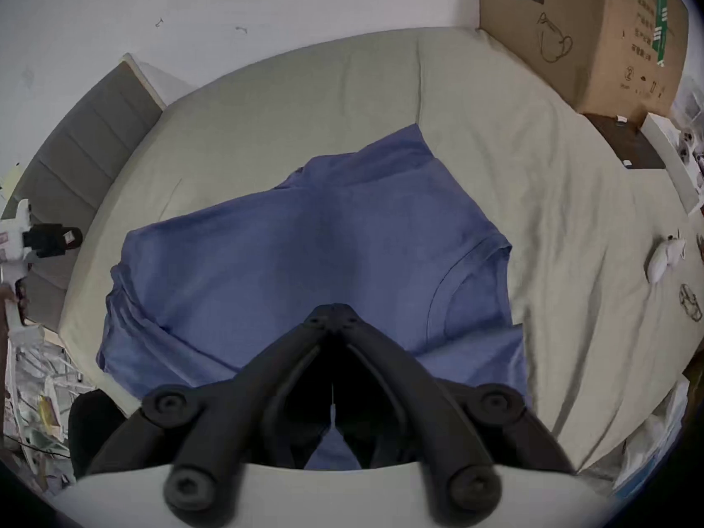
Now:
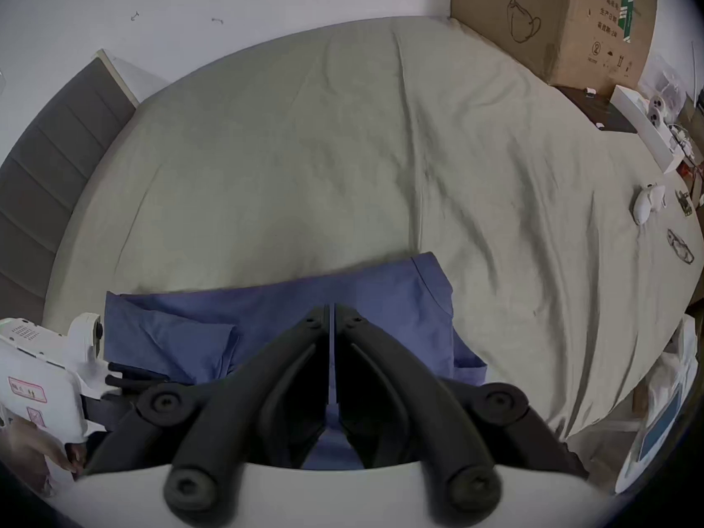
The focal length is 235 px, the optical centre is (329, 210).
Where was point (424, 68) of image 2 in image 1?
[445, 89]
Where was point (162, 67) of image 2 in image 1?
[189, 71]
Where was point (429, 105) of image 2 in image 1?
[444, 135]
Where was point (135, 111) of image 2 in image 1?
[162, 115]
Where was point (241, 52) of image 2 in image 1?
[267, 59]
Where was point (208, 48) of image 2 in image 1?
[234, 54]
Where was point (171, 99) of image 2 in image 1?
[196, 105]
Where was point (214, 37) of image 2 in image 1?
[240, 43]
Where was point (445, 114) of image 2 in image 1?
[461, 146]
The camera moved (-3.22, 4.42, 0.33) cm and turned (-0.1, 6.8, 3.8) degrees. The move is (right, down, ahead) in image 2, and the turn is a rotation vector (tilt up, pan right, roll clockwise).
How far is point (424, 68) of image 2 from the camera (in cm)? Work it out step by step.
Same point in image 1: (445, 89)
Lens distortion: too large to triangulate
Estimated depth ≈ 40.5 cm
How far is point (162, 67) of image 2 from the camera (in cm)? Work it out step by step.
Same point in image 1: (189, 71)
Lens distortion: too large to triangulate
Estimated depth ≈ 75.6 cm
